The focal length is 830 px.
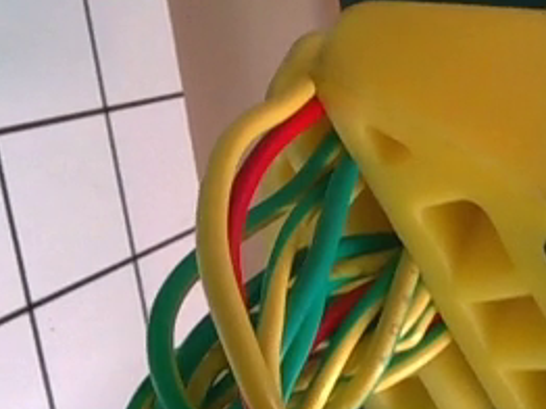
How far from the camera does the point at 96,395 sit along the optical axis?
20.13 inches

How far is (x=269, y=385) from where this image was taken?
0.284ft

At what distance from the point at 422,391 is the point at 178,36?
524mm

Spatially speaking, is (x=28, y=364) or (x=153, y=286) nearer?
(x=28, y=364)

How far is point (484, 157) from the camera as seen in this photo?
91 mm

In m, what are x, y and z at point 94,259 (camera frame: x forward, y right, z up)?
(0.519, -0.112, -0.035)

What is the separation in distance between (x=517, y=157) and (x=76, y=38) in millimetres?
461

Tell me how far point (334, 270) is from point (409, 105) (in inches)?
0.99

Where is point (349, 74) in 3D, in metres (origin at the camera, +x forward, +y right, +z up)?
(0.099, 0.009, 0.016)

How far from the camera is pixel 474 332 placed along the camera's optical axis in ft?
0.341

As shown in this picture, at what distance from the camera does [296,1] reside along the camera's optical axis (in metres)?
0.624

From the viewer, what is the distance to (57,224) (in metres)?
0.490

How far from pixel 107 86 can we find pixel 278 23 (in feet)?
0.524

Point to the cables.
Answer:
(307, 318)

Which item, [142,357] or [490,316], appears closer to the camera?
[490,316]

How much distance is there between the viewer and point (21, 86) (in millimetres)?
471

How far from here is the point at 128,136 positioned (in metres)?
0.554
